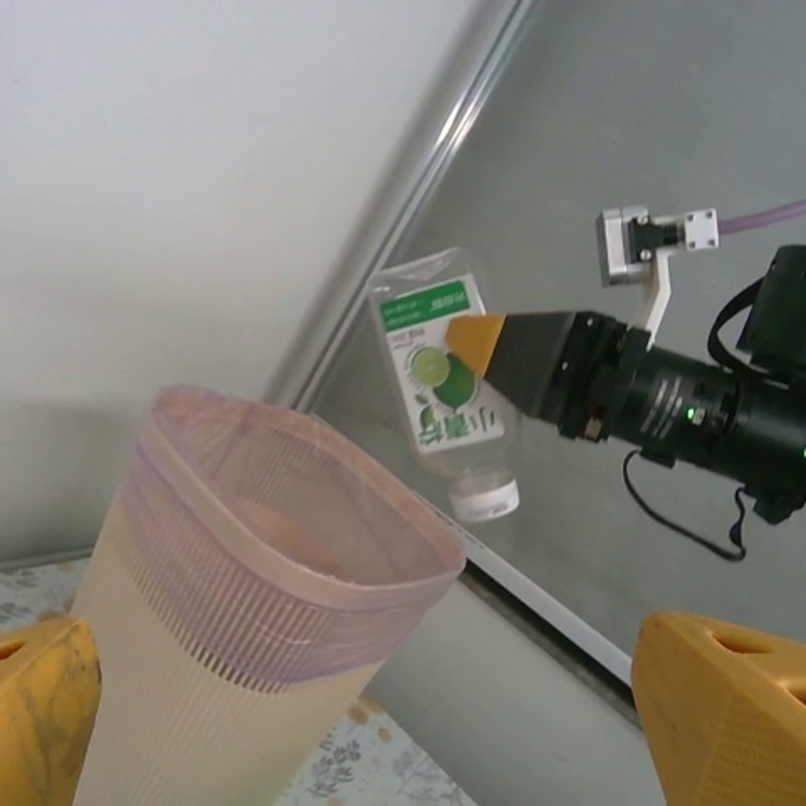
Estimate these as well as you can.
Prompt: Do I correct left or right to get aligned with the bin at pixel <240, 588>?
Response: Left

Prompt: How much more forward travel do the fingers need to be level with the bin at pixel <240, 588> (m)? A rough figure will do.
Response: Around 0.25 m

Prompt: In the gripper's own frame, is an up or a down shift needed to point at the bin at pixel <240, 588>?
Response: Down

